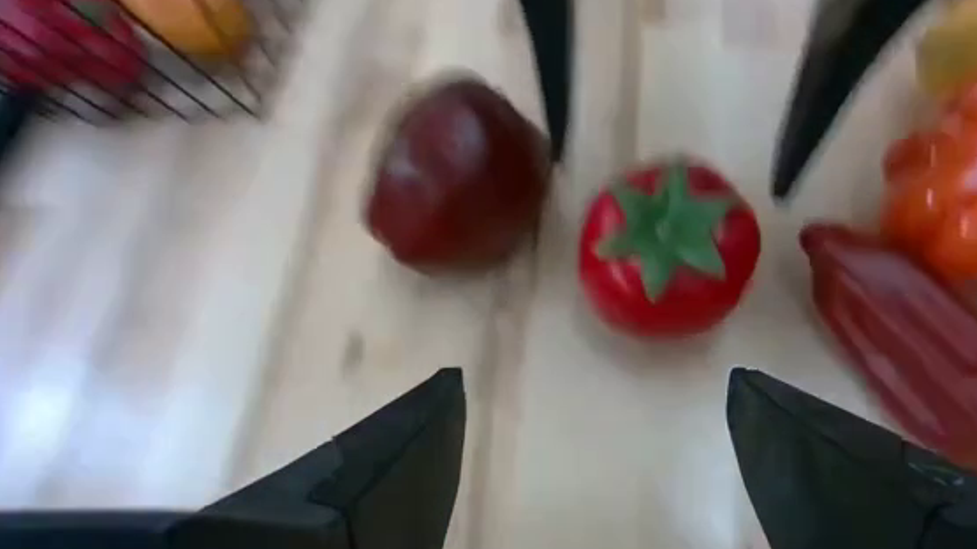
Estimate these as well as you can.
<question>Compared with the right side of the image, does the left side show more or less of the pepper @ (967, 398)?</question>
<answer>less</answer>
<question>After a 180-degree roll of the camera about its lens axis, is the pepper @ (967, 398) pictured to the right or left of the tomato @ (669, 250)?</question>
<answer>left</answer>
